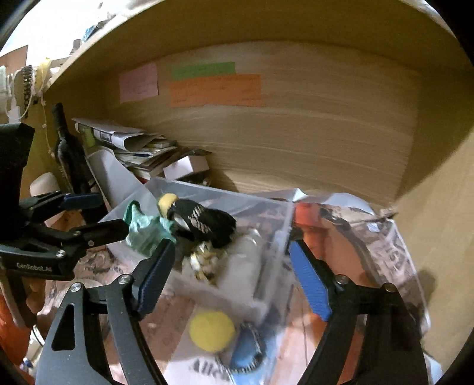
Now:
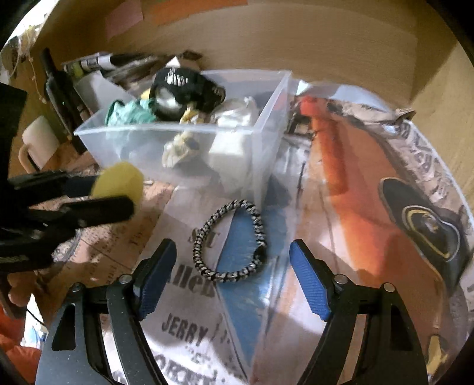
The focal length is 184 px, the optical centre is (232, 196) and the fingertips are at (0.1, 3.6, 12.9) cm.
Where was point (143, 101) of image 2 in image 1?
[163, 220]
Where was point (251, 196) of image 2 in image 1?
[254, 318]
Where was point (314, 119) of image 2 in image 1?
[307, 228]
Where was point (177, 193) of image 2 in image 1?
[195, 309]
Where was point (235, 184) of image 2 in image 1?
[243, 308]
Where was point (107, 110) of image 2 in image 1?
[124, 210]
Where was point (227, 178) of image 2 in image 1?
[237, 303]
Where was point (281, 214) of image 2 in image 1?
[273, 331]
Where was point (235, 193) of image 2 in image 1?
[242, 316]
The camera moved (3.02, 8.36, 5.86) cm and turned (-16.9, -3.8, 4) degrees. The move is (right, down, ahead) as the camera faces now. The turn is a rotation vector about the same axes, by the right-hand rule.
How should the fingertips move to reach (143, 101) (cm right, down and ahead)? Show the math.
Match in image 1: (163, 220)
Lens distortion: too large to triangulate
Depth by eye ~ 18.4 cm
Right of the camera ~ -10.9 cm
Down from the camera ~ -11.6 cm
From the fingertips = (right, down, depth) - fingertips = (-10.9, -11.6, 18.4) - (0.1, 3.6, 12.9) = (-11.0, -15.2, 5.5) cm
Would the fingertips close on that exact spot? no
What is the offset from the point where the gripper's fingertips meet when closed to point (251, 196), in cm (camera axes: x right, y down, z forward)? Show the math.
Match in image 1: (254, 318)
Lens distortion: too large to triangulate
Depth by eye ~ 14.5 cm
Right of the camera = (x - centre x) * depth / focal length = (251 - 232) * 14.5 / 184 = 1.5 cm
Down from the camera = (y - centre y) * depth / focal length = (196 - 196) * 14.5 / 184 = 0.0 cm
From the fingertips = (right, down, depth) - fingertips = (1.5, 0.0, 14.5) - (0.1, 3.6, 12.9) = (1.4, -3.6, 1.6) cm
Would the fingertips close on that exact spot? no
